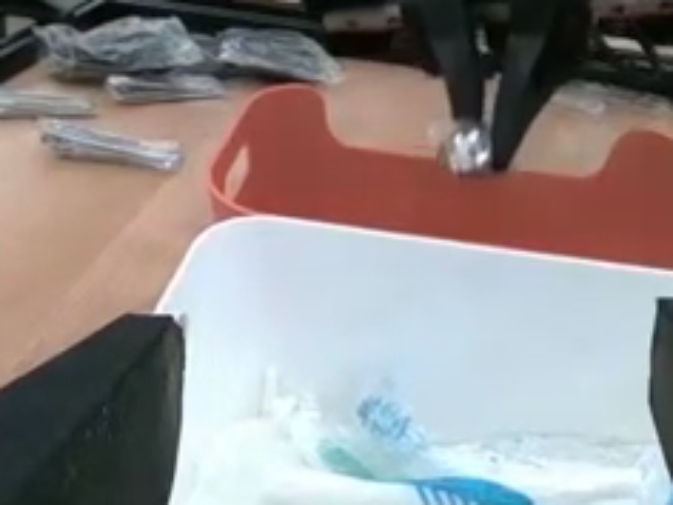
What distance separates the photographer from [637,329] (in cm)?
31.6

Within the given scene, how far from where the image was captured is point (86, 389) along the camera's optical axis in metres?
0.080

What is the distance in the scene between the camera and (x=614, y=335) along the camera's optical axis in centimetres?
31.8

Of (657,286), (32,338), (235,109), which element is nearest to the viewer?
(657,286)

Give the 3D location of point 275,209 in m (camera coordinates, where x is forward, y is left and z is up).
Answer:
(0.448, 0.030, 0.021)

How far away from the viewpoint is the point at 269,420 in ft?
1.113

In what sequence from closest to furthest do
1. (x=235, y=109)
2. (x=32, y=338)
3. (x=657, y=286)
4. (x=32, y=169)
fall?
(x=657, y=286), (x=32, y=338), (x=32, y=169), (x=235, y=109)

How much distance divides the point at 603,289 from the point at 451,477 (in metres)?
0.080

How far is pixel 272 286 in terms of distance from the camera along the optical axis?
326 millimetres

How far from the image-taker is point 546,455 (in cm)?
33.5

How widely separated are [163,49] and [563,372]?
411 millimetres

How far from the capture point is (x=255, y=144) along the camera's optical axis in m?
0.428

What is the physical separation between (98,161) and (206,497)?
27.1 centimetres

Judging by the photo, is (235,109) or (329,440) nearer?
(329,440)

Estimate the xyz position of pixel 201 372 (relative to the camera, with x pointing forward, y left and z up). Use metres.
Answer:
(0.325, 0.047, -0.041)

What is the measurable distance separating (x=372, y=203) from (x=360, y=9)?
101mm

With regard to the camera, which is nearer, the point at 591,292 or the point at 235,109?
the point at 591,292

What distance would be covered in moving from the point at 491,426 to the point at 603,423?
0.039 metres

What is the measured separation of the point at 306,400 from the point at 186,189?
19.6 cm

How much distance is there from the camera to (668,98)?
2.299ft

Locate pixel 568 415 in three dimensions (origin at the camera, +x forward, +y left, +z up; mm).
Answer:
(336, -83, -57)

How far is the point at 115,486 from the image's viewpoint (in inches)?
3.27

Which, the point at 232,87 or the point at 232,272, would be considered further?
the point at 232,87
